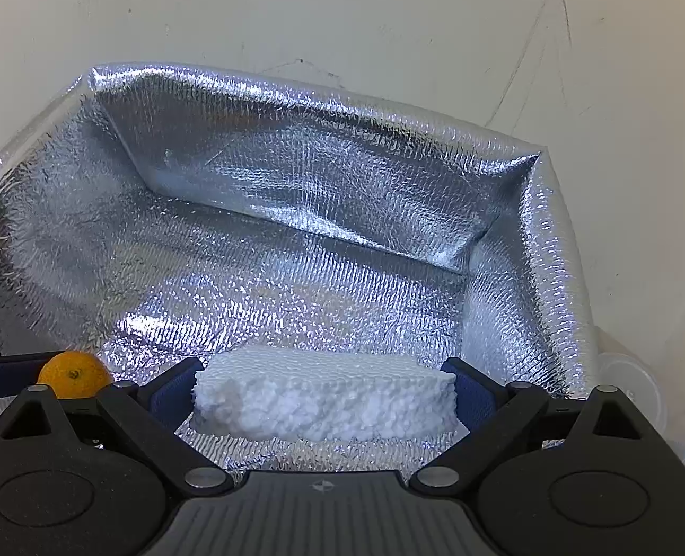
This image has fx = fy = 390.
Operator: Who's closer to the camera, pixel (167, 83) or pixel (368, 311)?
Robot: It's pixel (167, 83).
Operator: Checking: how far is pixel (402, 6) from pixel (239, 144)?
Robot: Approximately 129 mm.
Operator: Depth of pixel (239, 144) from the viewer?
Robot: It's roughly 211 mm from the lens.
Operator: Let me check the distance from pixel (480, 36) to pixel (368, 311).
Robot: Just about 192 mm.
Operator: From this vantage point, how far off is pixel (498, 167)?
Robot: The depth is 198 mm.
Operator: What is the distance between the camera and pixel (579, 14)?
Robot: Maybe 170 mm.
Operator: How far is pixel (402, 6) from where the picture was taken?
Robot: Approximately 192 mm.
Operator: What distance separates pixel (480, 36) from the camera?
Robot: The depth is 195 mm.
